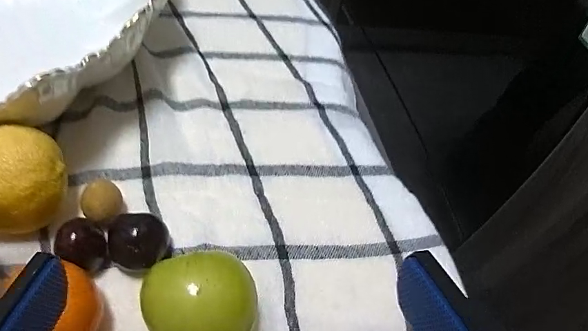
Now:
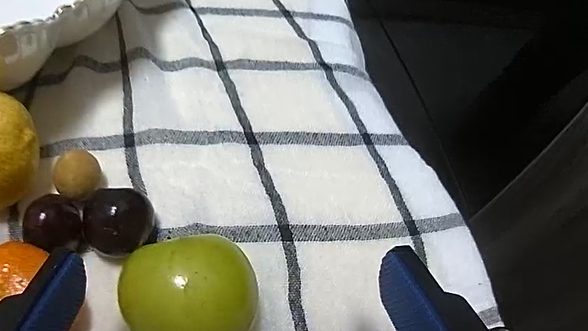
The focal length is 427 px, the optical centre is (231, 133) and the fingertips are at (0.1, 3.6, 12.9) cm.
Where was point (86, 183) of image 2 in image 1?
[110, 208]
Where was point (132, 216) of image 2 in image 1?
[150, 237]
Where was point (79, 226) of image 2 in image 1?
[104, 245]
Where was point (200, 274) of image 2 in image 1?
[210, 282]
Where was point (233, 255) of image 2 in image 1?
[237, 268]
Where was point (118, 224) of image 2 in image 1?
[139, 244]
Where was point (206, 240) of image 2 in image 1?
[214, 256]
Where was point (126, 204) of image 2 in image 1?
[145, 226]
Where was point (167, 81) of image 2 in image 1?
[178, 119]
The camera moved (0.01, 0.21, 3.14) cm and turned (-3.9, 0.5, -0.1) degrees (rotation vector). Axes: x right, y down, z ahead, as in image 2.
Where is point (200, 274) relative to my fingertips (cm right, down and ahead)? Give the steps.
In image 1: (210, 282)
Lens distortion: too large to triangulate
Depth: about 12.7 cm
Right of the camera = (x - centre x) * depth / focal length = (200 - 231) * 12.7 / 427 = -0.9 cm
Down from the camera = (y - centre y) * depth / focal length = (274 - 133) * 12.7 / 427 = 4.2 cm
From the fingertips = (right, down, depth) - fingertips = (-0.9, 4.2, 12.7) - (0.1, 3.6, 12.9) = (-1.0, 0.6, -0.2) cm
Would closing now pinch that exact spot? yes
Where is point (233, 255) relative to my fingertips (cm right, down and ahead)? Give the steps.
In image 1: (237, 268)
Lens distortion: too large to triangulate
Depth: about 13.6 cm
Right of the camera = (x - centre x) * depth / focal length = (233 - 231) * 13.6 / 427 = 0.1 cm
Down from the camera = (y - centre y) * depth / focal length = (255 - 133) * 13.6 / 427 = 3.9 cm
From the fingertips = (right, down, depth) - fingertips = (0.1, 3.9, 13.6) - (0.1, 3.6, 12.9) = (0.0, 0.3, 0.7) cm
Would closing now pinch that exact spot? maybe
